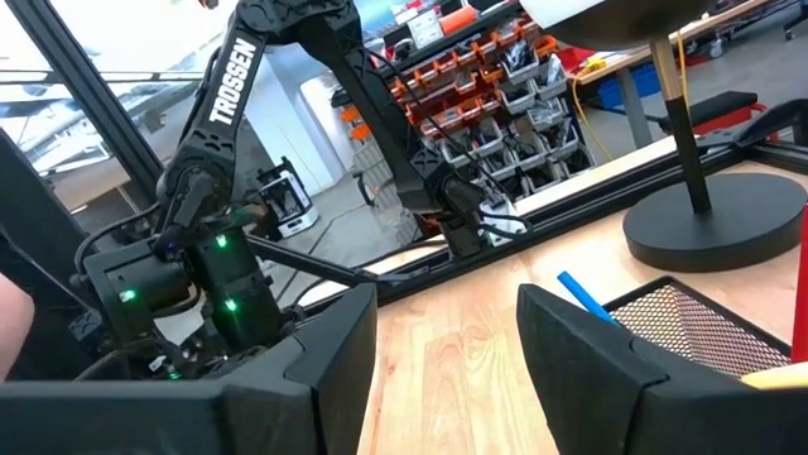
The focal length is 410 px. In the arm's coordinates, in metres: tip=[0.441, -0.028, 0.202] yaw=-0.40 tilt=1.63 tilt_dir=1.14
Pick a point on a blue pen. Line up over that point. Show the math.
Blue pen: at (576, 290)
Going straight down, the gripper lands: below the image
Offset right in the image ≈ 0.057 m
Offset up in the image ≈ 0.115 m
Image right, in the arm's axes = (cos(yaw), sin(yaw)) = (cos(-0.40), sin(-0.40)) = (0.921, -0.389)
Image up, in the arm's axes = (-sin(yaw), cos(yaw)) = (0.389, 0.921)
Move = offset right × image right + offset up × image up = 0.057 × (0.921, -0.389) + 0.115 × (0.389, 0.921) = (0.097, 0.084) m
New position = tip + move = (0.441, -0.028) + (0.097, 0.084) = (0.538, 0.056) m
Distance to move = √(0.097² + 0.084²) = 0.128 m
Already lined up (within 0.02 m)? 0.128 ≥ 0.02, so no
